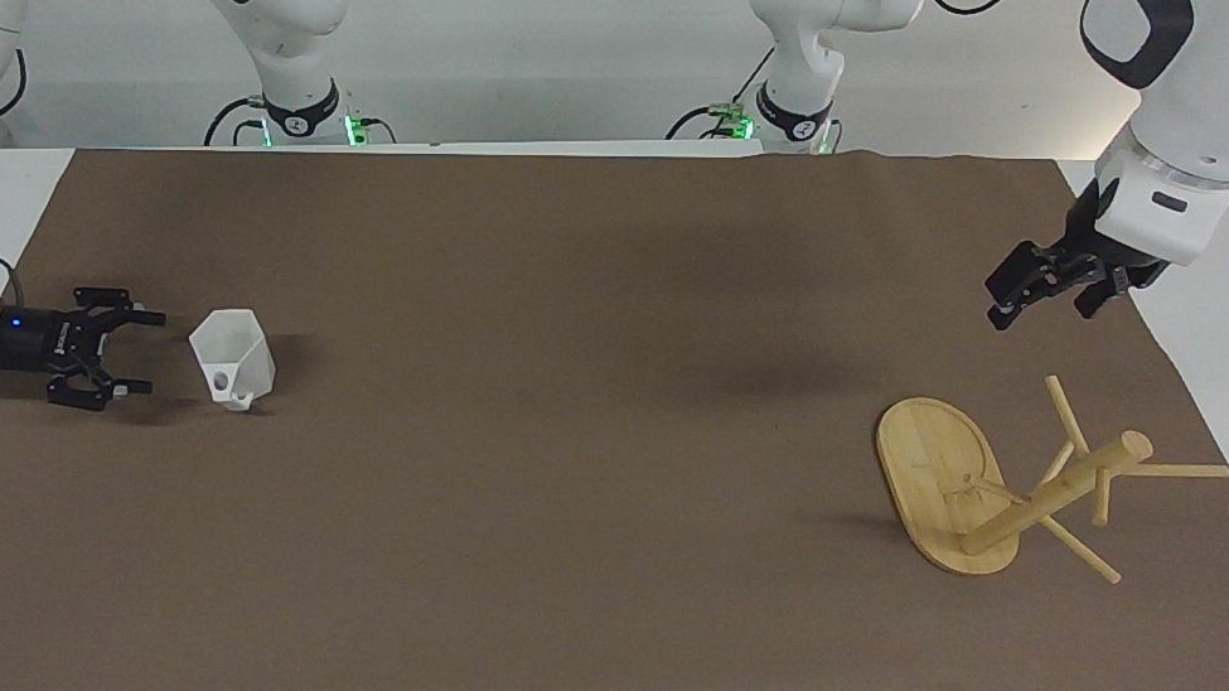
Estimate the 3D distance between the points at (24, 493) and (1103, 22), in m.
1.150
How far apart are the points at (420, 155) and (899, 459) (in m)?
0.814
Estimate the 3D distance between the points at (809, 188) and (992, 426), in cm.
43.2
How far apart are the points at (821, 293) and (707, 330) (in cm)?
17.6
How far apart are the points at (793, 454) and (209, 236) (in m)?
0.862
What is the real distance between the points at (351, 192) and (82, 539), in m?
0.585
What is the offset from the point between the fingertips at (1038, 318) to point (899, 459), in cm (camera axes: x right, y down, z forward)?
-3.7, 17.3, 20.1
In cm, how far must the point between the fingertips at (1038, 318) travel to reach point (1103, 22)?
27.5
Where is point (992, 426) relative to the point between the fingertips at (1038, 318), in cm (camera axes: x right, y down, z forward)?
10.0, 14.1, 24.5
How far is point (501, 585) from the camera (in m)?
0.853
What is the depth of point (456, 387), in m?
0.992
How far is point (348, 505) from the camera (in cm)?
90.1
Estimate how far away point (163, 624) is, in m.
0.821
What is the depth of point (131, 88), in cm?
185.5
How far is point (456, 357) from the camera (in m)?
1.018
